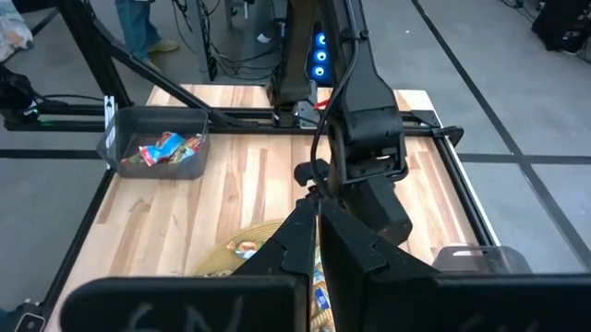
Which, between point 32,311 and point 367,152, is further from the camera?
point 32,311

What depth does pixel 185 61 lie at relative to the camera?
89.36 inches

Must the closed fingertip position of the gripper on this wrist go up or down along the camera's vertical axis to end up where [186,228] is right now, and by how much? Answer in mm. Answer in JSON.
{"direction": "down", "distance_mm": 102}

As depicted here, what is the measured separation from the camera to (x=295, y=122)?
0.716 metres

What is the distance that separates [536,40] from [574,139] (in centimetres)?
143.6

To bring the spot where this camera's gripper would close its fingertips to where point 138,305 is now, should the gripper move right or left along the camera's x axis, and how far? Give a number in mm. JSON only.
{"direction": "left", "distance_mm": 29}

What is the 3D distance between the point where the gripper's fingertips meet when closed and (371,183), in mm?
217

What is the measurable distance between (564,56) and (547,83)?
0.588 meters

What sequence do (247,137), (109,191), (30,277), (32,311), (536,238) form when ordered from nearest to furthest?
(32,311) → (109,191) → (247,137) → (30,277) → (536,238)

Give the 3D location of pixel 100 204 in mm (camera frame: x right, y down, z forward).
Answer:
(-375, 80, 580)

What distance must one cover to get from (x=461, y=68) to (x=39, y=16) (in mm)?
3764

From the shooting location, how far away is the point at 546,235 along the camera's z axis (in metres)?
1.520

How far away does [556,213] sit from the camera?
161.1 centimetres

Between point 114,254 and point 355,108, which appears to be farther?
point 114,254

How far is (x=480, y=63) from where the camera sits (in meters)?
2.565

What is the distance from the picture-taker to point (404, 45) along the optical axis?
2.693 m

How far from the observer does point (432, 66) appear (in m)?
2.490

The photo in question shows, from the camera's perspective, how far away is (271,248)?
6.9 centimetres

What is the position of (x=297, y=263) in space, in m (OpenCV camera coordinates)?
(0.001, 0.021, 0.062)

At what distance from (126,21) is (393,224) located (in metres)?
2.152

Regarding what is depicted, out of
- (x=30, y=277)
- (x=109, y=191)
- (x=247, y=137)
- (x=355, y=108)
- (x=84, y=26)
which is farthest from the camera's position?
(x=30, y=277)

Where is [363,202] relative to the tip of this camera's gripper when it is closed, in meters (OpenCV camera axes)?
(0.063, 0.023, 0.208)

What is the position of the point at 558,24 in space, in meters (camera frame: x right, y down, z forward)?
(2.393, -1.254, 2.696)

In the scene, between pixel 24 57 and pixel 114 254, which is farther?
pixel 24 57

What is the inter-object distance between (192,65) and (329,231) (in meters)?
2.414

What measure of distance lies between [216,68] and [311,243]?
1903mm

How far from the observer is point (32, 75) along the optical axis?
218.0 centimetres
